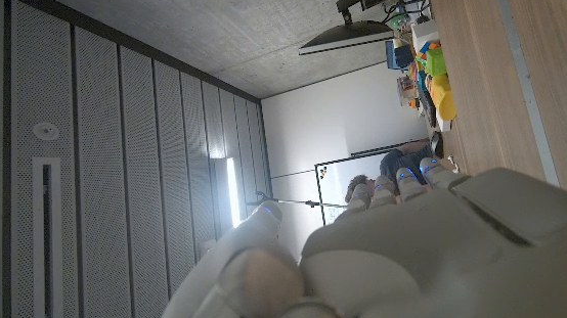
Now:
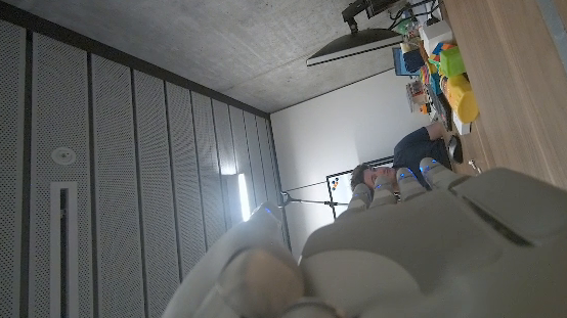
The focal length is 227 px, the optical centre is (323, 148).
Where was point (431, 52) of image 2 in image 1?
[419, 50]
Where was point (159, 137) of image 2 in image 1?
[146, 117]
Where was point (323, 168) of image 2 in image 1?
[313, 156]
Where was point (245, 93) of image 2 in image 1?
[236, 77]
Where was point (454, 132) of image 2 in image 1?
[437, 128]
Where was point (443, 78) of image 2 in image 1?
[428, 76]
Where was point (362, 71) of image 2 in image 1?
[355, 62]
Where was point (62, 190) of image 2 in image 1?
[45, 166]
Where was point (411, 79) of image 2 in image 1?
[403, 73]
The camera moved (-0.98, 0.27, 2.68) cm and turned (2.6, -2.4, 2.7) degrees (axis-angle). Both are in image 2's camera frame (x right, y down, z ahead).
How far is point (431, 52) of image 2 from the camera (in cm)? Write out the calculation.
In image 1: (419, 50)
Lens distortion: small, but non-square pixels can throw off triangulation
Depth by eye: about 70.8 cm
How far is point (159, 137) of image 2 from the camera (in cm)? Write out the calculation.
In image 1: (146, 117)
Lens distortion: small
Corrected for the turn = (146, 117) rotated by (-2.6, 2.4, -2.7) degrees = (161, 136)
Parallax in x = 161 - 159 = 2 px, too small to triangulate
Depth by eye: about 142.3 cm
